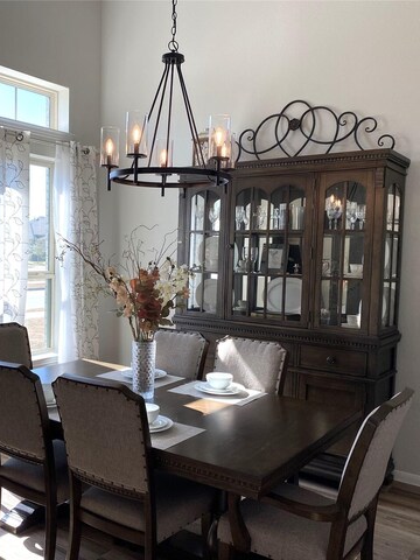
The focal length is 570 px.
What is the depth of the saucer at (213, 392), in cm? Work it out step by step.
Edge pixels: (194, 388), (244, 390)
Physical size ≈ 25.9 cm
Apparent size = √((244 - 194)² + (390 - 388)²) = 50 px
Depth = focal length × physical size / apparent size = 570 × 25.9 / 50 = 295.3 cm
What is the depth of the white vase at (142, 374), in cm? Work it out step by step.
Edge pixels: (149, 340), (147, 401)
Physical size ≈ 30.6 cm
Apparent size = √((149 - 147)² + (401 - 340)²) = 61 px
Depth = focal length × physical size / apparent size = 570 × 30.6 / 61 = 285.9 cm
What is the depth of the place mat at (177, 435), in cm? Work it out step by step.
Edge pixels: (150, 445), (204, 429)
Physical size ≈ 22.5 cm
Apparent size = √((204 - 150)² + (445 - 429)²) = 56 px
Depth = focal length × physical size / apparent size = 570 × 22.5 / 56 = 229.0 cm
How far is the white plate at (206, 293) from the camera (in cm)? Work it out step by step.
Edge pixels: (207, 278), (206, 313)
Physical size ≈ 25.2 cm
Apparent size = √((207 - 206)² + (313 - 278)²) = 35 px
Depth = focal length × physical size / apparent size = 570 × 25.2 / 35 = 410.4 cm
